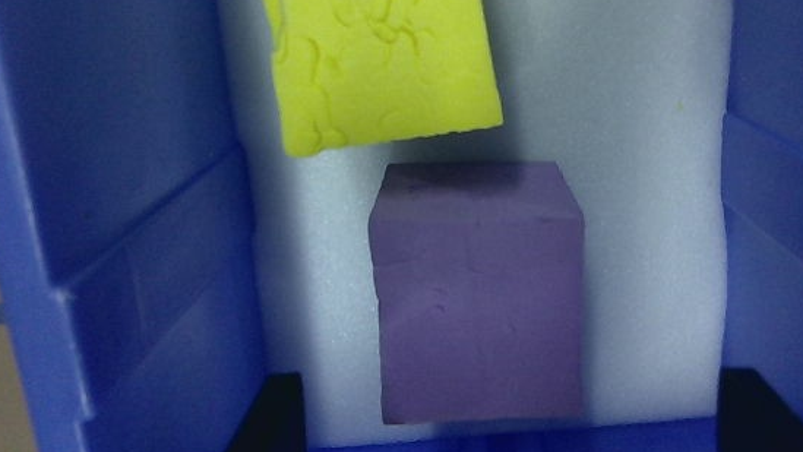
- the purple foam cube @ 479,306 distance from viewpoint: 7.4 inches
- the purple foam cube @ 479,306 length: 3.2 inches
- the purple foam cube @ 479,306 grip opening: 2.3 inches
- viewer distance to the yellow foam cube @ 367,12: 6.8 inches
